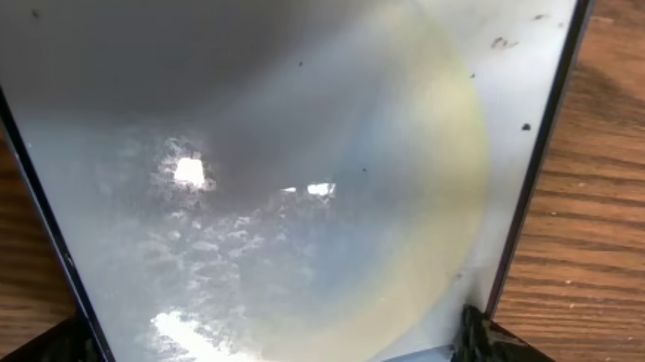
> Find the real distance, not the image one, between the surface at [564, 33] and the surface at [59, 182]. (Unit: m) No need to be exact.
roughly 0.08 m
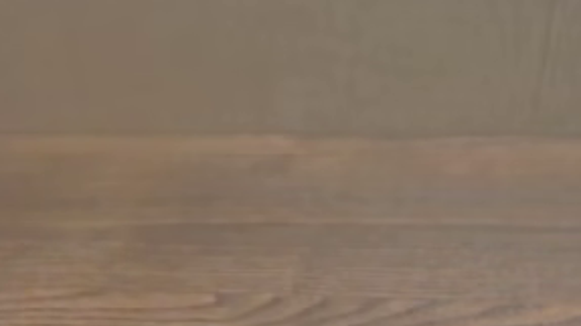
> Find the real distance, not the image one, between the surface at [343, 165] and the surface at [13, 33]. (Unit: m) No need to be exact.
roughly 0.33 m
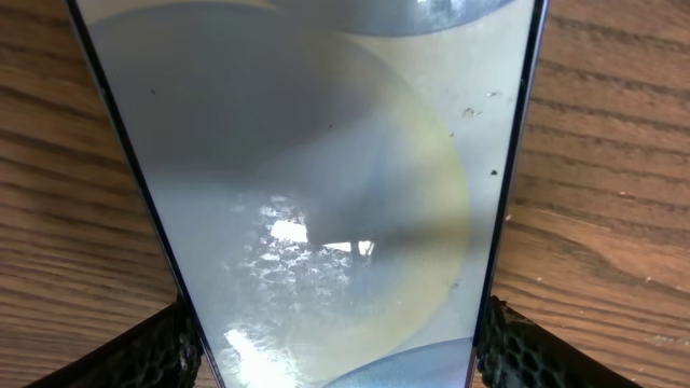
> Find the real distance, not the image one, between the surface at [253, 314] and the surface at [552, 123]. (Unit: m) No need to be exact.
roughly 0.08 m
